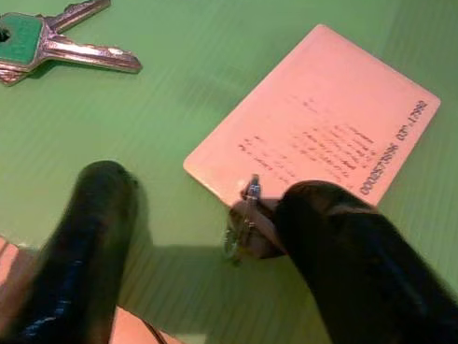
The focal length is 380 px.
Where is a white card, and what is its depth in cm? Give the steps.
Pixel: (313, 127)
Opposite edges: (247, 96), (388, 186)
Span in pixels = sqrt((388 - 247)^2 + (186 - 96)^2) = 167 px
True span: about 5.3 cm
Depth = focal length * true span / span in pixels = 380 * 5.3 / 167 = 12.1 cm
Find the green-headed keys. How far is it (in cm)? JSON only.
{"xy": [24, 35], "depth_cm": 13.0}
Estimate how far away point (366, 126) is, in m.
0.13
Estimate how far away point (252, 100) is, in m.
0.13
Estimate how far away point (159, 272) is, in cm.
10.7
